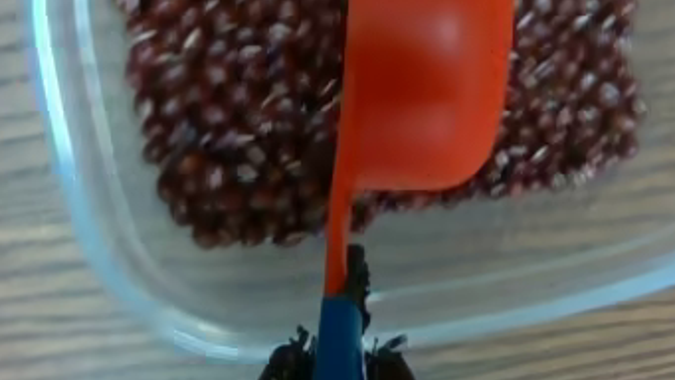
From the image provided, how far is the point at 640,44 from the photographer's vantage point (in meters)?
0.205

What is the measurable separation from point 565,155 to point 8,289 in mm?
175

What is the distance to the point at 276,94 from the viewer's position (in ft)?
0.512

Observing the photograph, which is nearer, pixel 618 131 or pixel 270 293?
pixel 618 131

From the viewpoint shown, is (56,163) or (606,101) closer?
(606,101)

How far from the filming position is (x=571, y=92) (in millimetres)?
176

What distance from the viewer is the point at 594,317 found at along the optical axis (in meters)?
0.232

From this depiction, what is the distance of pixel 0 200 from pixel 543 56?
16.6 centimetres

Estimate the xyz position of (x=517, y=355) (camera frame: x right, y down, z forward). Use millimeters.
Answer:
(65, 59, 232)

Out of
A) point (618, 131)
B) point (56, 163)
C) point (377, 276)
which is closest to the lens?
point (618, 131)

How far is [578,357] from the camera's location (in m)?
0.235

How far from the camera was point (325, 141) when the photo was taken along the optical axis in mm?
161

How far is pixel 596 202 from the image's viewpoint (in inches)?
8.63

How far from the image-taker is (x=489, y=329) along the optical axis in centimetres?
22.8

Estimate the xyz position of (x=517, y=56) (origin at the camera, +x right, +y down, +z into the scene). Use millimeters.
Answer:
(50, -37, 173)

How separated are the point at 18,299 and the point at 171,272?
0.048m

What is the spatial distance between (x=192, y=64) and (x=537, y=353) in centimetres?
16.0

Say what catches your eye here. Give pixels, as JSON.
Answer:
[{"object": "small red measuring scoop", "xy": [424, 32]}]
